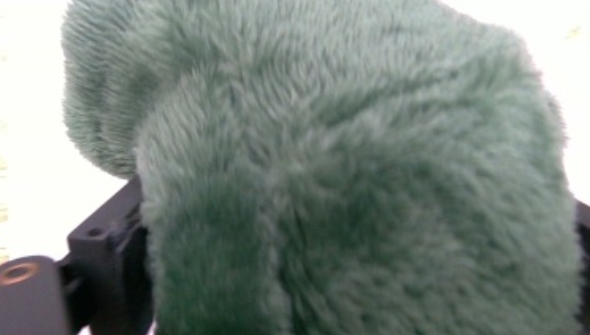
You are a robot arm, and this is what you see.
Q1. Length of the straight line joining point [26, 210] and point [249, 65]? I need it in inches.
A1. 4.8 inches

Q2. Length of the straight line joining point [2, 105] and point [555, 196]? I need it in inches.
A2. 7.5 inches

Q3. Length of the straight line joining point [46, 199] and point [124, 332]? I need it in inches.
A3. 3.5 inches

